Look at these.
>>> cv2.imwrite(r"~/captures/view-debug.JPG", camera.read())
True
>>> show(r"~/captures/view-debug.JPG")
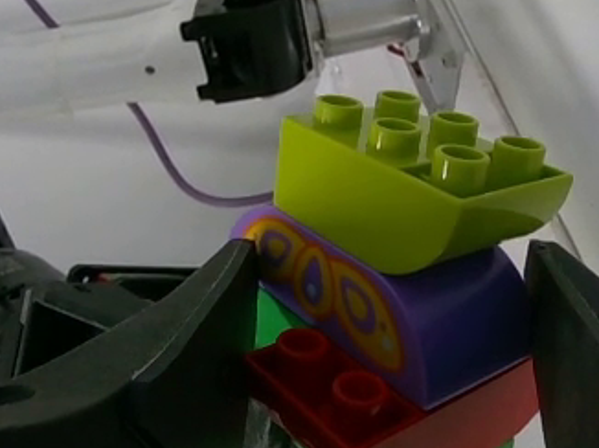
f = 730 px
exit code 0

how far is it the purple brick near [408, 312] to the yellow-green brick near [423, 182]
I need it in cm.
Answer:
Somewhere around 2.1 centimeters.
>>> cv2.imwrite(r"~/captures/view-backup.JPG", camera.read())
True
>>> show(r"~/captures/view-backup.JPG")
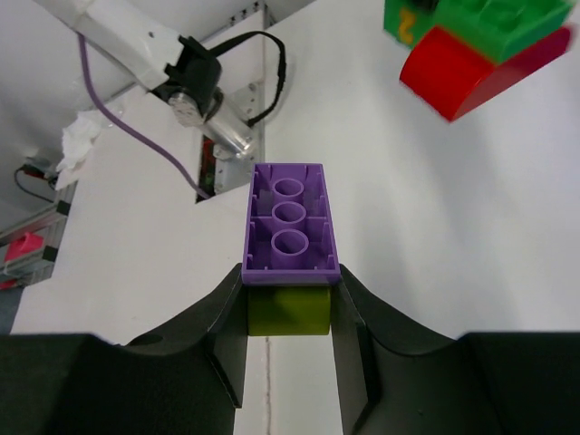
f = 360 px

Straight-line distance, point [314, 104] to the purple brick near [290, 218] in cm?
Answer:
Around 41.6 centimeters, point to point.
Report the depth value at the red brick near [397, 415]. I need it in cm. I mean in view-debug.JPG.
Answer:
Somewhere near 12.1 centimeters.
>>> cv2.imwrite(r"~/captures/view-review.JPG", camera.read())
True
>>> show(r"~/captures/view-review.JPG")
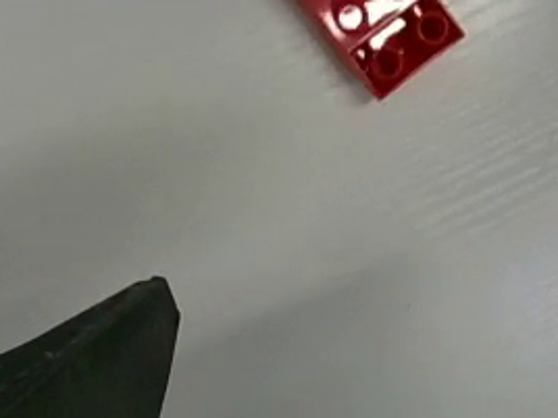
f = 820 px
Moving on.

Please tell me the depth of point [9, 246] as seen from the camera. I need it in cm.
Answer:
The camera is 25.2 centimeters from point [9, 246].
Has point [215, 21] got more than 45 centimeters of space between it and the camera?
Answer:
no
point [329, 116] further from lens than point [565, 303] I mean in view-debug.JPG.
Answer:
yes
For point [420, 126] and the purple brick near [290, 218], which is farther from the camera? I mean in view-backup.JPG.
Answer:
The farther one is point [420, 126].
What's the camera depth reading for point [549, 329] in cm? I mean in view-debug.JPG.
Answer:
The camera is 11.7 centimeters from point [549, 329].
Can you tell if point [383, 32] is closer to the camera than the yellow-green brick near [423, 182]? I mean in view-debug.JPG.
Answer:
no
